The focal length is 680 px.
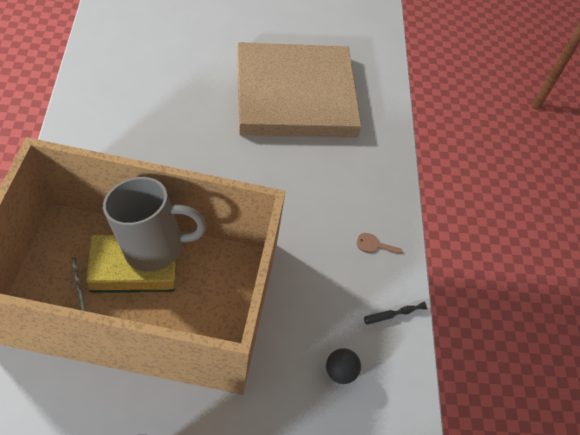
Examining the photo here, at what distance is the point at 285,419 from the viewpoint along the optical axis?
0.74m

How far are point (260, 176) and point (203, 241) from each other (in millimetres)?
129

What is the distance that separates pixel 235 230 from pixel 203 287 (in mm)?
80

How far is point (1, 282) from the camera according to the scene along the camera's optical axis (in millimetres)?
761

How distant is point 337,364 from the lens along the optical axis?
74.6 centimetres

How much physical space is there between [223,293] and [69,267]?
0.612ft

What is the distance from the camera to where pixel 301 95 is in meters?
0.98

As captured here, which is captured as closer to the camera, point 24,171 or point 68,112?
point 24,171

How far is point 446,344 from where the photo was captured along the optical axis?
1.58m

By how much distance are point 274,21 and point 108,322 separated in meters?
0.62

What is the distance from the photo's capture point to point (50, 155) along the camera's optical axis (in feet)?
2.54

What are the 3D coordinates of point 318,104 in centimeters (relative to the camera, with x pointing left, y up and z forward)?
(-4.0, 16.3, 97.3)

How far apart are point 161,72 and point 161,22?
10.9 cm

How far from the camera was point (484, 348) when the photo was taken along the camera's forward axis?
5.210 ft

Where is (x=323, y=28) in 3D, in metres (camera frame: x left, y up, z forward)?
(-0.054, 0.306, 1.098)

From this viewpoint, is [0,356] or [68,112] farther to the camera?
[68,112]

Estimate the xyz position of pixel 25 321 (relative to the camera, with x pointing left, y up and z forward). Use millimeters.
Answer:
(267, -105, 686)

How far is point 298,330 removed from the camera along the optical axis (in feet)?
2.63

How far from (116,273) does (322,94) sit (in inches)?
15.77

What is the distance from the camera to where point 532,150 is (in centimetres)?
194.7
